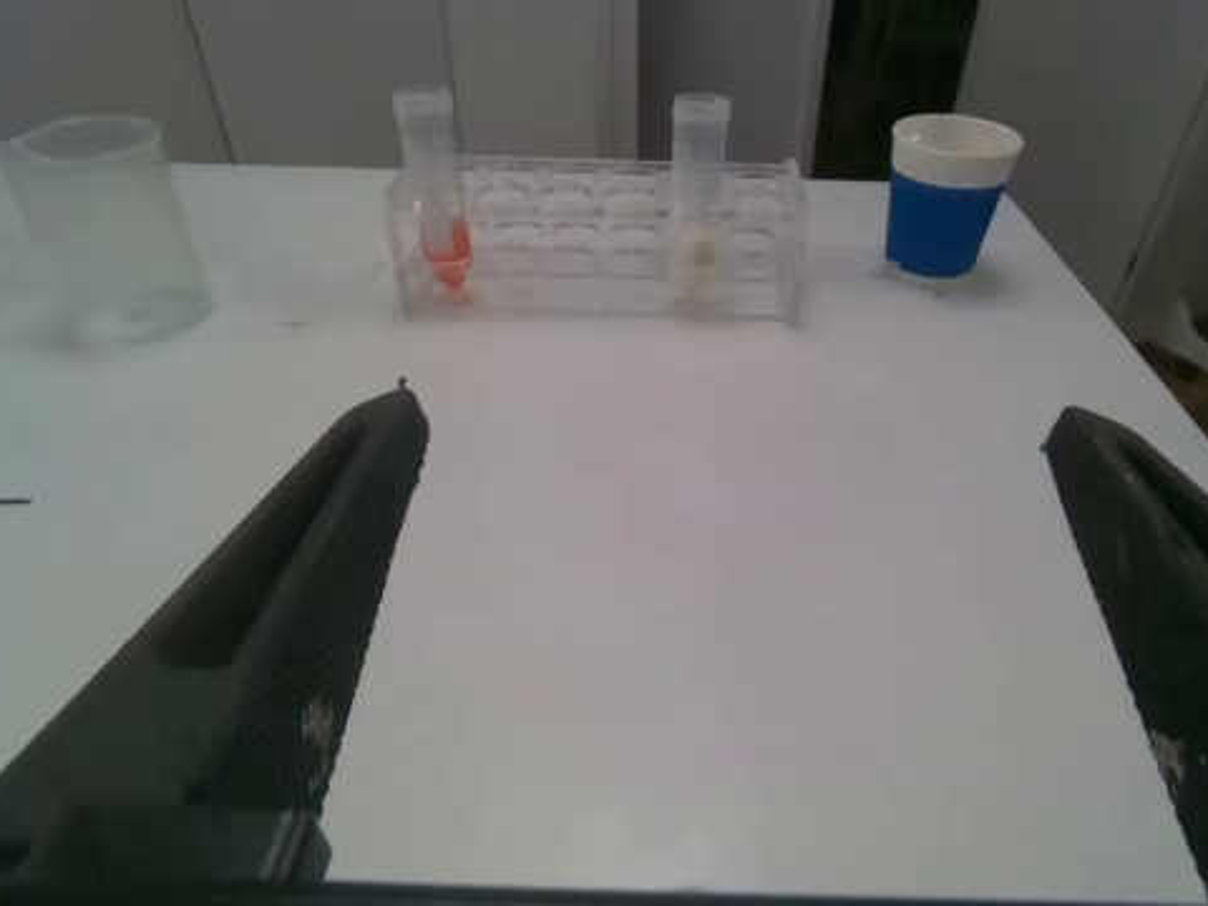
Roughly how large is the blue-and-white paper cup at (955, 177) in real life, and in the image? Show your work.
Physical size ≈ 10.0 cm
Endpoints: (950, 275), (959, 116)
Size in the image = √((959 − 950)² + (275 − 116)²) = 159 px
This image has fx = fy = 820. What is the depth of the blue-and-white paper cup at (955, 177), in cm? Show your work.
Distance from the camera = focal length × physical size ÷ size in the image = 820 × 10.0 ÷ 159 = 51.6 cm
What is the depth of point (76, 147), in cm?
43.5
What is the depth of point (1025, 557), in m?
0.342
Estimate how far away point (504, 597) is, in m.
0.320
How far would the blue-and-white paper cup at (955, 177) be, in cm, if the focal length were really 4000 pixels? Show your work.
Distance from the camera = focal length × physical size ÷ size in the image = 4000 × 10.0 ÷ 159 = 251.6 cm
